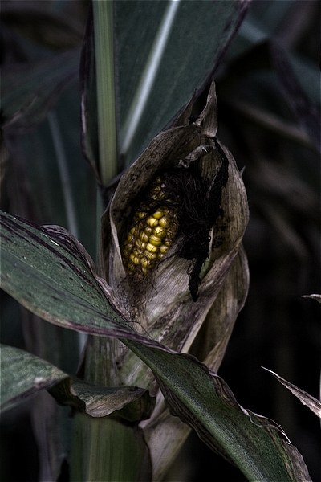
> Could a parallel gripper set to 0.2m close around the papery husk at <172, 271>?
yes
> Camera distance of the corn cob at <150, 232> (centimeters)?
44.9cm
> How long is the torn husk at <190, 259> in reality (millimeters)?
236mm
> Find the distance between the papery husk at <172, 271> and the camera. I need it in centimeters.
45.7cm
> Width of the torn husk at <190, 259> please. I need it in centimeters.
8.6cm
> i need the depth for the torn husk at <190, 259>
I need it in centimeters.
45.2cm
